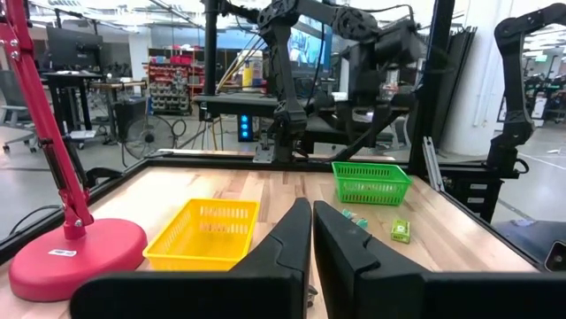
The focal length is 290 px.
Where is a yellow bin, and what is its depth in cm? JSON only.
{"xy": [203, 240], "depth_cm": 43.3}
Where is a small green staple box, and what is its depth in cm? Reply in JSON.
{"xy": [401, 225], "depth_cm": 49.1}
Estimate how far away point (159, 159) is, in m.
0.77
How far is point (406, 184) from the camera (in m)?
0.57
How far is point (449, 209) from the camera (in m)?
0.58
